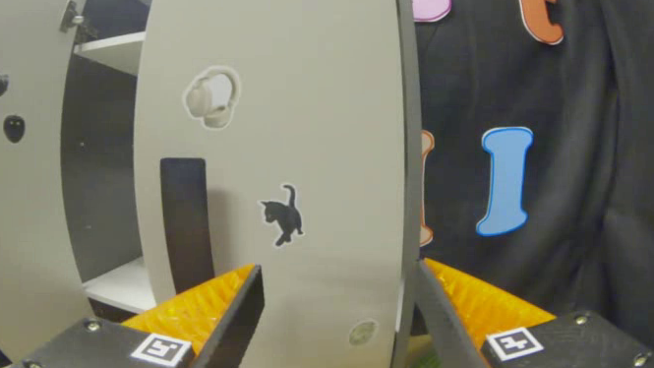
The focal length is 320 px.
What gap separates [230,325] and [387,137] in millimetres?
251

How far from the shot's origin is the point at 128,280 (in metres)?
0.467

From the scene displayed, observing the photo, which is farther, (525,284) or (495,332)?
(525,284)

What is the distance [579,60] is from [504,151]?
1.461ft

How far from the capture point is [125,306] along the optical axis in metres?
0.392

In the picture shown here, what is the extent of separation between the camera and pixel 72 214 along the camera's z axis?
14.84 inches

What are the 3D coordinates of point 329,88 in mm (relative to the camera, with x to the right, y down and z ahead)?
(3, -98, 273)

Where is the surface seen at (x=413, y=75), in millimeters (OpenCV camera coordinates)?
(93, -130, 309)

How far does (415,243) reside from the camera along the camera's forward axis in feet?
1.092

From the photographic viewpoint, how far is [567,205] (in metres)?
0.722

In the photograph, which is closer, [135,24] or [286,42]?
[286,42]

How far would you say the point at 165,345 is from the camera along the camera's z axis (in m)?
0.075

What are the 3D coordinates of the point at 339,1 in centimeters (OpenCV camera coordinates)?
(1.2, -20.4, 26.3)

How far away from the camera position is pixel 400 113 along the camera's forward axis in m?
0.309

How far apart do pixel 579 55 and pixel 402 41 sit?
0.803 m

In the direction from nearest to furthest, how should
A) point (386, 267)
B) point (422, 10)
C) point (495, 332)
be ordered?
point (495, 332) < point (386, 267) < point (422, 10)

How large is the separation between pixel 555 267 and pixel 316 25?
3.255ft

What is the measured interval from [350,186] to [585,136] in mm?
835

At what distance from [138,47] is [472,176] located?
747 millimetres

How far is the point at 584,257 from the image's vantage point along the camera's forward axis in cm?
75.8

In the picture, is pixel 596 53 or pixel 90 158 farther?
pixel 596 53

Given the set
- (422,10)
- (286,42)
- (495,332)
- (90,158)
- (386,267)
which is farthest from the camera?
(422,10)

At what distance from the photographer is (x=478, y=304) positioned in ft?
0.349
